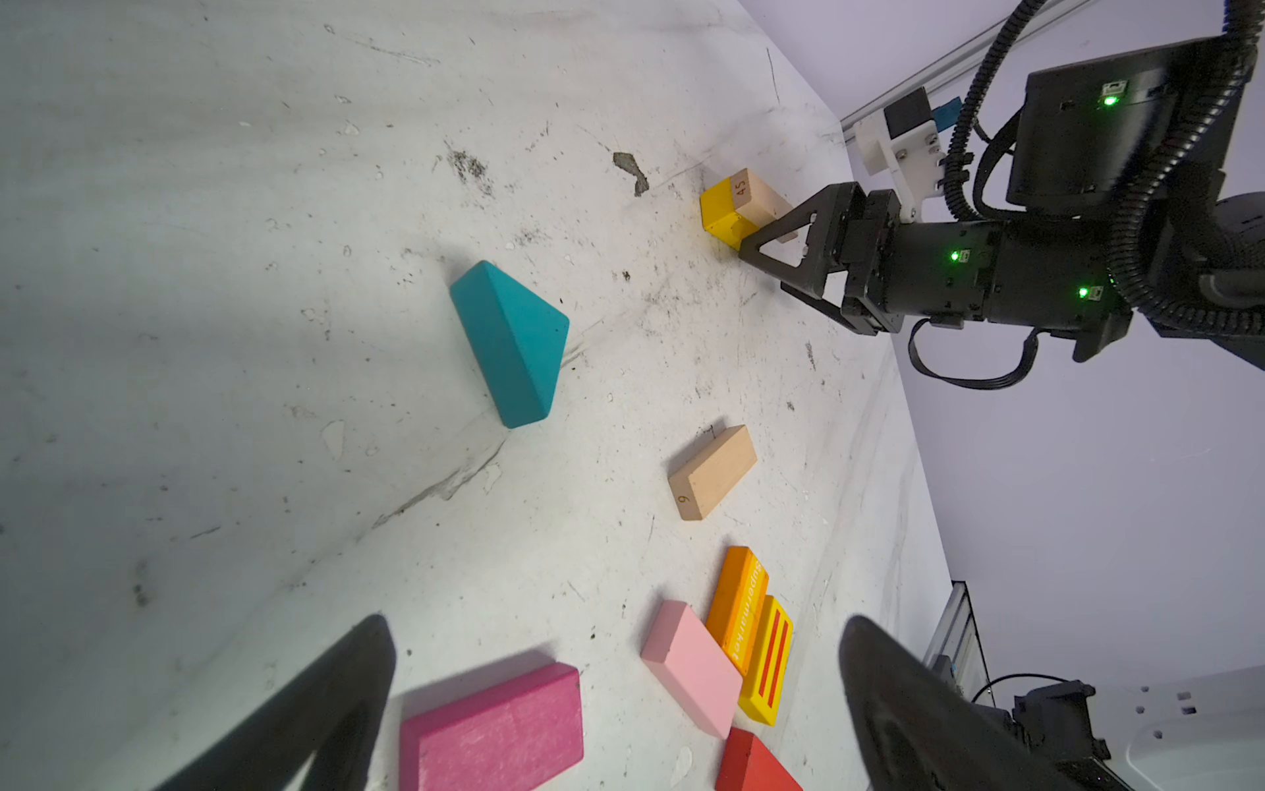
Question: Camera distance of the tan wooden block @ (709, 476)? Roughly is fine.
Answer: 10 inches from the camera.

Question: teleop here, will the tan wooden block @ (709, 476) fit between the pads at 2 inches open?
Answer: yep

